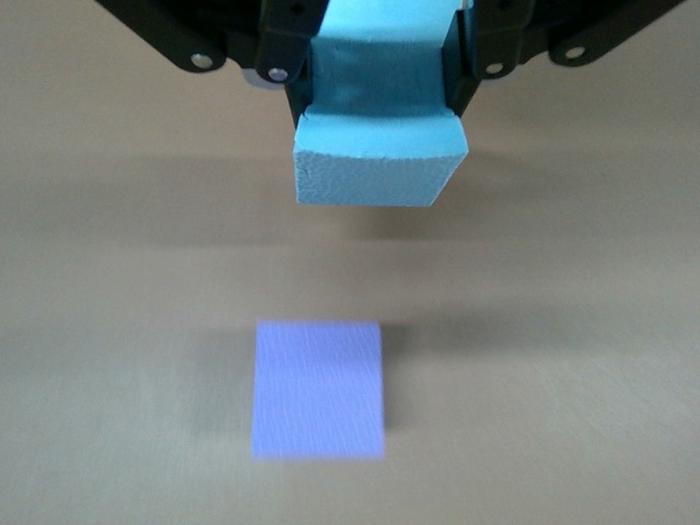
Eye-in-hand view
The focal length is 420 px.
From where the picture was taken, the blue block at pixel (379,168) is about 140 mm away.
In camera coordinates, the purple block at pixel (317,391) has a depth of 190 mm.
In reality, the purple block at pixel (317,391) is 58 mm wide.
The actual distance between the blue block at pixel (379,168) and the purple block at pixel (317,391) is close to 105 mm.
